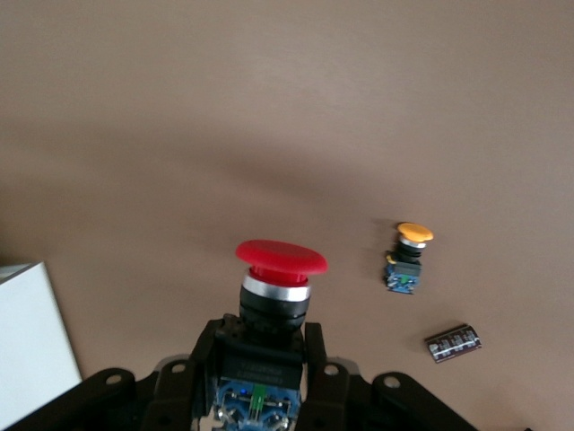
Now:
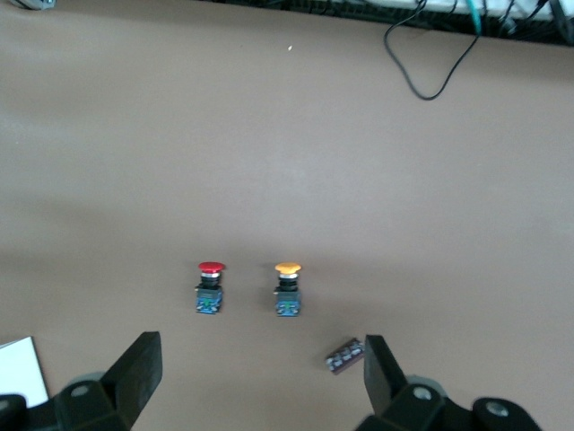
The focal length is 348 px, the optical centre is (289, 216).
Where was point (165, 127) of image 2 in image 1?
out of view
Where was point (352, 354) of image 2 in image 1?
[464, 345]
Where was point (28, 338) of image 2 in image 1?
[41, 263]
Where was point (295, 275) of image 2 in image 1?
[423, 244]
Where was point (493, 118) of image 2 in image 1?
out of view
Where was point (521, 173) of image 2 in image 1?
out of view
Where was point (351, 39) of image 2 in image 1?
out of view
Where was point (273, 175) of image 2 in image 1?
[425, 98]
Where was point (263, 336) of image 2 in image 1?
[355, 306]
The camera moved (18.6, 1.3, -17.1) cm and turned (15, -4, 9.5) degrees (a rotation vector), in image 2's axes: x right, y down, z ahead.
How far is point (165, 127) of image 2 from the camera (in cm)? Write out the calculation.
Match in image 1: out of view, so can't triangulate
Depth ~ 57.5 cm
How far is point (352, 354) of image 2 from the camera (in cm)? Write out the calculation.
Match in image 1: (464, 345)
Lens distortion: small
Without the rotation = (464, 345) rotated by (-15, 4, -9.5) degrees = (554, 430)
Shift in x = 554 - 352 = 202 px
Pixels from centre = 554 - 289 = 265 px
Depth = (focal length * move right - pixels from centre * move ahead) / shift = (348 * 18.6 - 265 * (-17.1)) / 202 = (6472.8 - (-4531.5)) / 202 = 11004.3 / 202 = 54.5 cm
